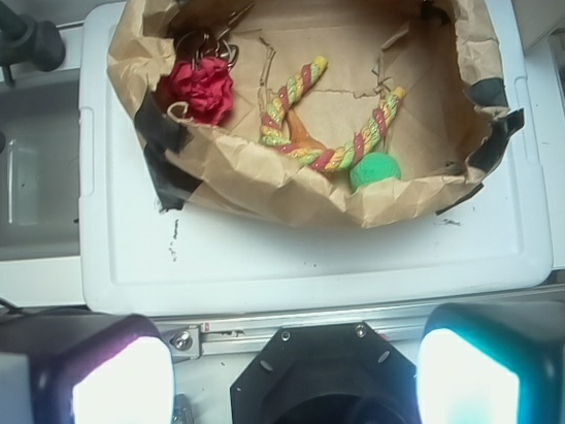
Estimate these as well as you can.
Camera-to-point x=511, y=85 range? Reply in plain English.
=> 337 mm or so.
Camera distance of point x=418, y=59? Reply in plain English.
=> It's about 321 mm away.
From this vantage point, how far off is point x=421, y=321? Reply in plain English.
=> It's roughly 318 mm from the lens.
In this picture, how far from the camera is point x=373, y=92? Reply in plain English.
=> Maybe 322 mm.
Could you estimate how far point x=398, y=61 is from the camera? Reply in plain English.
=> It's 324 mm away.
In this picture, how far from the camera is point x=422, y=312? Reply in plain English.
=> The camera is 320 mm from point x=422, y=312.
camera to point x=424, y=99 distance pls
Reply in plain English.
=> Roughly 316 mm from the viewpoint.
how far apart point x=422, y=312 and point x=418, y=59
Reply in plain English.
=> It's about 243 mm.
